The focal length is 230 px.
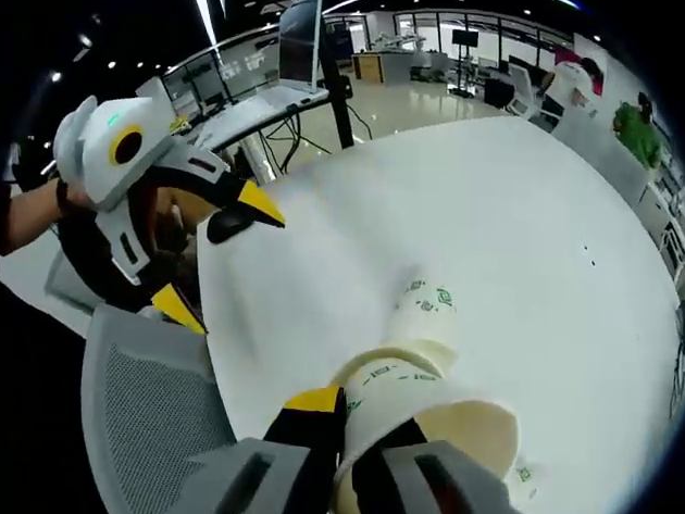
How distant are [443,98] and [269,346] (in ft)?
13.426

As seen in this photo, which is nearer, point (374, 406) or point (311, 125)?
point (374, 406)

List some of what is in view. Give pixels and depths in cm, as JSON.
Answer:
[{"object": "held cup", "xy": [425, 311], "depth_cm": 17.8}]

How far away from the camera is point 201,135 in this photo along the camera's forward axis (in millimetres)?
390

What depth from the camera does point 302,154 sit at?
1.997 meters

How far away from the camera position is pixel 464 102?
8.688ft

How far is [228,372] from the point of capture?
0.228 m

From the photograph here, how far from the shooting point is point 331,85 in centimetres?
41.1

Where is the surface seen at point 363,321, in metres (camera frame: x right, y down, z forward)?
(0.023, 0.071, 0.244)

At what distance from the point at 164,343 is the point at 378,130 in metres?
2.463

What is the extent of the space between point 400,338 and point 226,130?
422mm

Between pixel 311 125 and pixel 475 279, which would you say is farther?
pixel 311 125

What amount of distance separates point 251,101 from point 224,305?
1.617 feet

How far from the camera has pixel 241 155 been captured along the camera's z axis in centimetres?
177.9

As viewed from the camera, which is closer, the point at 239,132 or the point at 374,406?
the point at 374,406

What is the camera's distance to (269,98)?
0.394 metres

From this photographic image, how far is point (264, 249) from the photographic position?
0.333 meters

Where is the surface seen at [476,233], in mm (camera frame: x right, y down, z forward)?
(194, -38, 289)
